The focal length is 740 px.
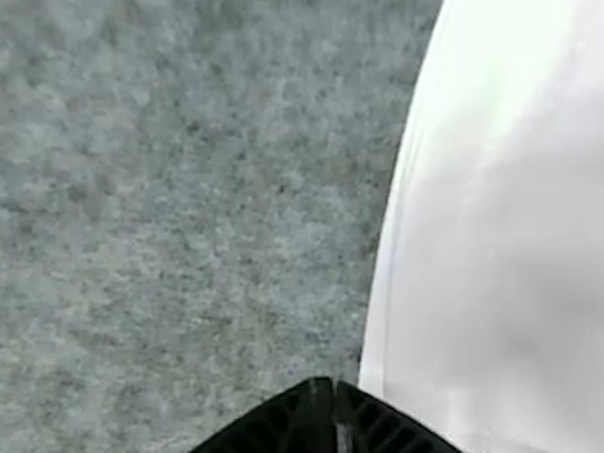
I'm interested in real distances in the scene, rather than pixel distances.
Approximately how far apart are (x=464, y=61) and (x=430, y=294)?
41 mm

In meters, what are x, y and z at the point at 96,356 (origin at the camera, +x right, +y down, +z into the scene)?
(-0.039, 0.025, 0.144)

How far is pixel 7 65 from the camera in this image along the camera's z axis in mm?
126

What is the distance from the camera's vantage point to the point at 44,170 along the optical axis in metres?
0.13

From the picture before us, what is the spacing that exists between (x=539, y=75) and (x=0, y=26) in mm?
86

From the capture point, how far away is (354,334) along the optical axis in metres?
0.14

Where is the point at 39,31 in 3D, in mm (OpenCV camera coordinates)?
(-41, -30, 124)

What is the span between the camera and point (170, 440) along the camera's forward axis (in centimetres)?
15.0

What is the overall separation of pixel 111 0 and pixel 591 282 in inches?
3.72

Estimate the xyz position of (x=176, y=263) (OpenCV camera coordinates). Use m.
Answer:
(-0.023, 0.007, 0.137)

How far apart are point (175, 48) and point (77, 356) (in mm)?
61

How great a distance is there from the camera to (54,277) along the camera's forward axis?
13.9 centimetres

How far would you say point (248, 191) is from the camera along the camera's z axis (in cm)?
13.2

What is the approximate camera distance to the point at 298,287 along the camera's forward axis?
0.14 meters

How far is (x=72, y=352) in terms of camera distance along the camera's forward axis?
0.472ft

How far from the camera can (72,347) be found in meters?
0.14

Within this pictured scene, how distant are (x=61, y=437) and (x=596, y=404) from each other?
10.7 cm

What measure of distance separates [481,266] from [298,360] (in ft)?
0.13
